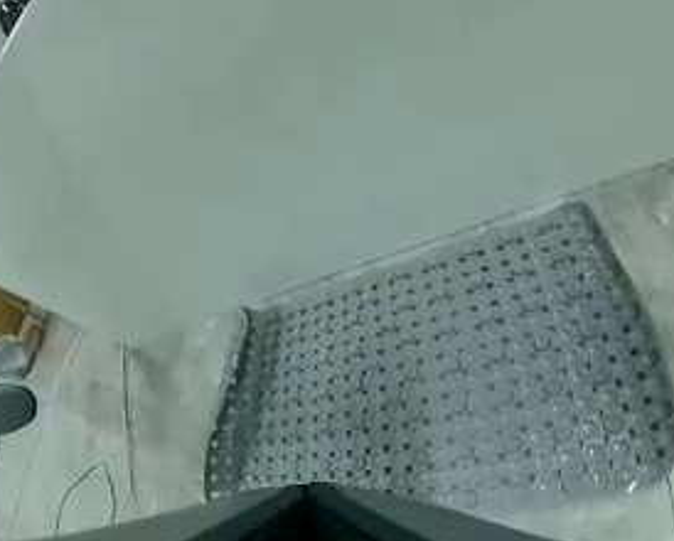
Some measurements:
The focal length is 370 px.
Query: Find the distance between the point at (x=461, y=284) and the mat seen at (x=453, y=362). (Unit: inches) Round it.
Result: About 4 inches
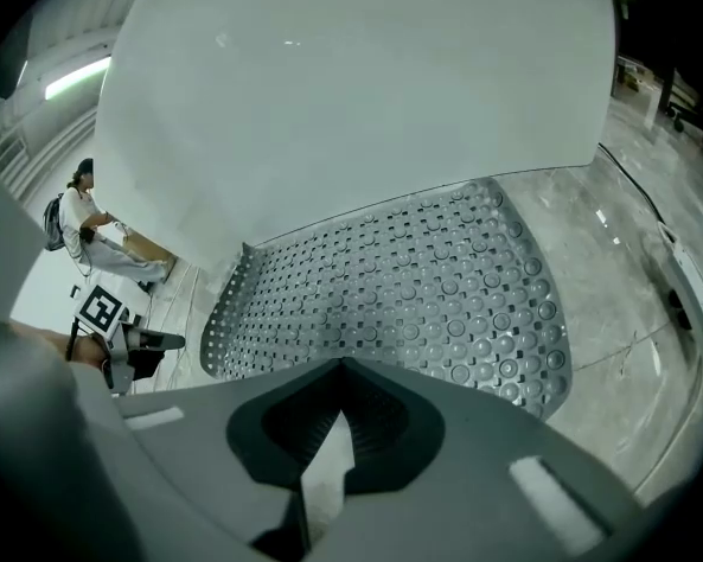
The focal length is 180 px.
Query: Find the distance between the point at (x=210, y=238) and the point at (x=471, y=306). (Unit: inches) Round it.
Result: About 27 inches
